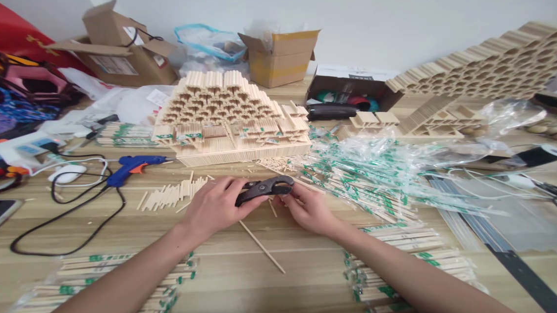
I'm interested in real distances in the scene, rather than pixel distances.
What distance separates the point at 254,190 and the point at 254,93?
0.218 metres

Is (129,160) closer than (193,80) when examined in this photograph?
No

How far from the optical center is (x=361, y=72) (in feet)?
1.840

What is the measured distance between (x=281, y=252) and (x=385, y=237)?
0.211 meters

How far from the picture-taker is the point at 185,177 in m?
0.373

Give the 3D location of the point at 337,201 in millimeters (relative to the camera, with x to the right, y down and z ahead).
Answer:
(135, 138, 361)

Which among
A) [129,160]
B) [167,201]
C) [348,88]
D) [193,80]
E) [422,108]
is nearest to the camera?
[193,80]

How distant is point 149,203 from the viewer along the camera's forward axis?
31.9cm

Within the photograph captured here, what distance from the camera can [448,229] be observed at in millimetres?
349

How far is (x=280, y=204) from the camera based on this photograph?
1.011 feet

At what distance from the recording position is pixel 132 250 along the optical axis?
25.8cm

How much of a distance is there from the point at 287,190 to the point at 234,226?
149 mm

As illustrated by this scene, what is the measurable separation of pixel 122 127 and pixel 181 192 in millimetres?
336

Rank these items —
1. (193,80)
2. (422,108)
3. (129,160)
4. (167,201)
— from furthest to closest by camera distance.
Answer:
1. (422,108)
2. (129,160)
3. (167,201)
4. (193,80)

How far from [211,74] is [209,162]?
255 millimetres

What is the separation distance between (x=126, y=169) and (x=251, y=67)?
0.760 m

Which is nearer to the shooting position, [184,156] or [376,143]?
[184,156]

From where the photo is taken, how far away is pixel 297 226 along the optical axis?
311 millimetres

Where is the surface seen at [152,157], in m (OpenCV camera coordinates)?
(-0.324, 0.005, 0.384)

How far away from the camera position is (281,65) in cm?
68.0

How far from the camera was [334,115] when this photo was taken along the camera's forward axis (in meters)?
0.645

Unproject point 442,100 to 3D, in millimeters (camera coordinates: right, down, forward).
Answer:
(378, -170, 393)
